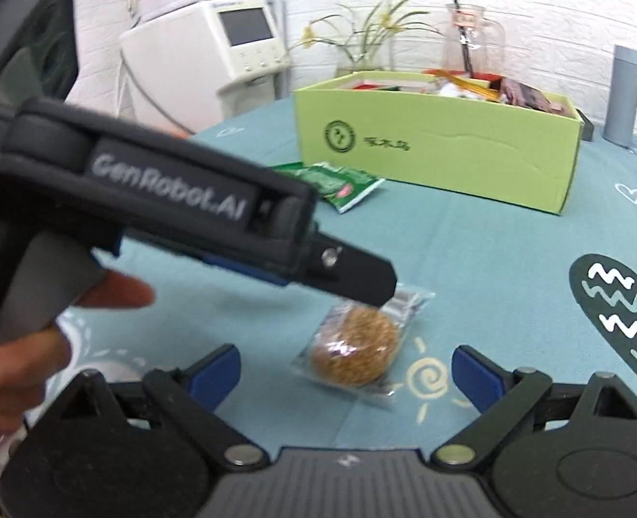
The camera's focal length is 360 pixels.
Query: Which of these is closer to the viewer: the surface at (434, 429) or the grey bottle at (623, 94)?
Result: the surface at (434, 429)
Query: what is distance between the surface at (510, 499) and the grey bottle at (623, 94)
Spell it out.
Result: seventy centimetres
Query: I need the depth offset of the surface at (519, 74) relative to the surface at (510, 499), please. Spell it out.
Result: fifty-eight centimetres
Query: What's the depth to the surface at (476, 198)? Spell it out.
Result: thirty-one centimetres
